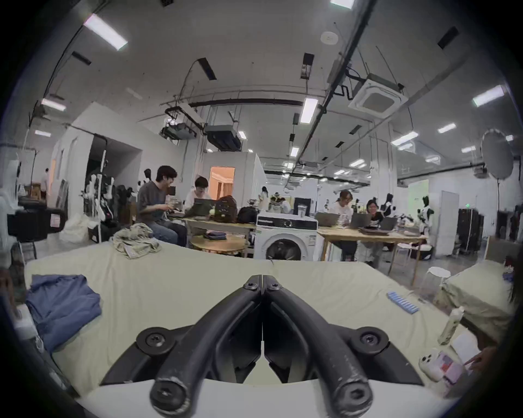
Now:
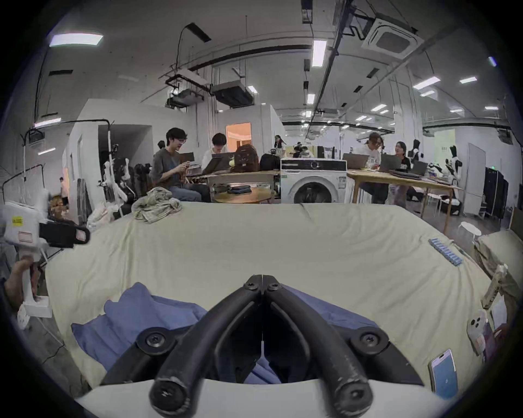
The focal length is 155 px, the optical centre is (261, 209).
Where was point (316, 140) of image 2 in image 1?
[294, 190]
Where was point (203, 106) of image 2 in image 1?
[193, 143]
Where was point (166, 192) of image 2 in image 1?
[148, 230]
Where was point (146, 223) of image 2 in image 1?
[126, 258]
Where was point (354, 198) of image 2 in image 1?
[323, 254]
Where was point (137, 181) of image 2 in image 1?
[116, 202]
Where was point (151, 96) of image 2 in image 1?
[148, 119]
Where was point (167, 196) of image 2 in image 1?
[148, 233]
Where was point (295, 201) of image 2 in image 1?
[267, 255]
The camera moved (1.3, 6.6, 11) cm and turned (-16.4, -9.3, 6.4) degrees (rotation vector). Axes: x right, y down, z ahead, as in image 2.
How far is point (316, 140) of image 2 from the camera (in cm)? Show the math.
In image 1: (294, 190)
Lens distortion: too large to triangulate
Depth by eye ~ 687.6 cm
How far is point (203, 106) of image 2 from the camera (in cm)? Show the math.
In image 1: (193, 143)
Lens distortion: too large to triangulate
Depth by eye ~ 506.8 cm
